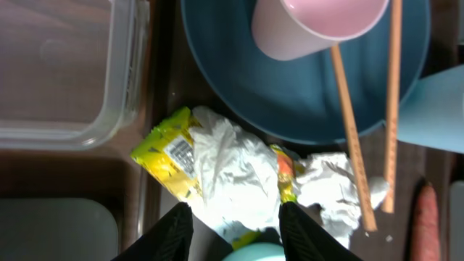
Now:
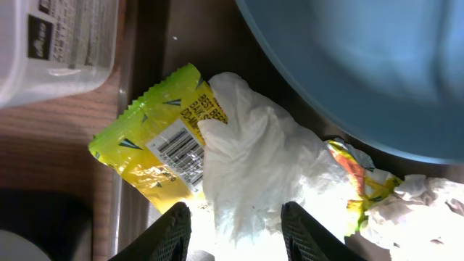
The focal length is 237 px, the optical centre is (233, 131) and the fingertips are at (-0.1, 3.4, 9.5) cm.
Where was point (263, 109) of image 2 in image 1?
[223, 119]
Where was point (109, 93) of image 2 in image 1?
[135, 127]
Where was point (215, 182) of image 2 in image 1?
[200, 160]
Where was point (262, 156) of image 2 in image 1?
[224, 144]
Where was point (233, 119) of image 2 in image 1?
[206, 125]
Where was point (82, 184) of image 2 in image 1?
[116, 188]
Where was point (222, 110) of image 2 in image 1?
[200, 123]
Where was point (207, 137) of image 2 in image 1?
[194, 135]
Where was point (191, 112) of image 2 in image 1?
[187, 130]
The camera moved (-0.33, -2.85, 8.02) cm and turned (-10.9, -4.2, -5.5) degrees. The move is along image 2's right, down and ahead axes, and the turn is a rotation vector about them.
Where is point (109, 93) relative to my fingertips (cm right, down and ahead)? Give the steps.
In image 1: (135, 127)
Lens distortion: small
With the camera's turn undone = (135, 127) rotated by (10.9, 4.2, 5.5) degrees = (156, 73)
Disparity in x = 156 − 109 = 47 px
Pixels from centre = 156 − 233 = -77 px
Depth = (focal length × move right − pixels from centre × move ahead) ÷ disparity = (237 × (-0.33) − (-77) × 8.02) ÷ 47 = (-78.21 − (-617.54)) ÷ 47 = 539.33 ÷ 47 = 11.5 cm
Right of the camera = (x − centre x) × depth ÷ focal length = (109 − 233) × 11.5 ÷ 237 = -6.0 cm
Down from the camera = (y − centre y) × depth ÷ focal length = (93 − 131) × 11.5 ÷ 237 = -1.8 cm
Offset = (right, down, depth) − fingertips = (-6.0, -1.8, 11.5) − (-0.1, 3.4, 9.5) = (-5.9, -5.2, 2.0) cm
Between the fingers? no
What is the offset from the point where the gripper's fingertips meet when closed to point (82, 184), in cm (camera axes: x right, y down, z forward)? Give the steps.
In image 1: (116, 188)
Lens distortion: small
With the camera's turn undone = (116, 188) rotated by (10.9, 4.2, 5.5) degrees = (137, 131)
Disparity in x = 137 − 82 = 55 px
Pixels from centre = 137 − 233 = -96 px
Depth = (focal length × move right − pixels from centre × move ahead) ÷ disparity = (237 × (-0.33) − (-96) × 8.02) ÷ 55 = (-78.21 − (-769.92)) ÷ 55 = 691.71 ÷ 55 = 12.6 cm
Right of the camera ≈ -8.2 cm
Down from the camera ≈ 2.9 cm
Offset = (right, down, depth) − fingertips = (-8.2, 2.9, 12.6) − (-0.1, 3.4, 9.5) = (-8.1, -0.5, 3.1) cm
Between the fingers? no
